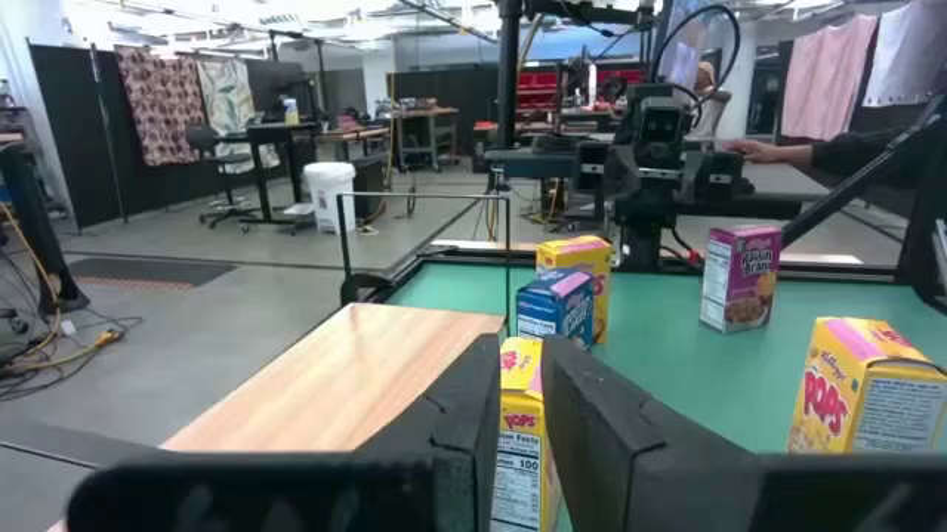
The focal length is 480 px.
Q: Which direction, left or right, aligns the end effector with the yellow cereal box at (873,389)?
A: right
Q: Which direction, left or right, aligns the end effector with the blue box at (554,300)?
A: right
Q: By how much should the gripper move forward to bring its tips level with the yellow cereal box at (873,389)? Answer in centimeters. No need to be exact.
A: 14 cm
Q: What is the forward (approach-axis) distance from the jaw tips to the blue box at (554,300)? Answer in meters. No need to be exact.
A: 0.26 m
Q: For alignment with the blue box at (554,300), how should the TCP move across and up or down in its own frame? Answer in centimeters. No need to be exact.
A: right 5 cm, down 10 cm
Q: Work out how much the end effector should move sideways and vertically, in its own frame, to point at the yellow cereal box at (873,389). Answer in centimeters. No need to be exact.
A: right 22 cm, down 10 cm
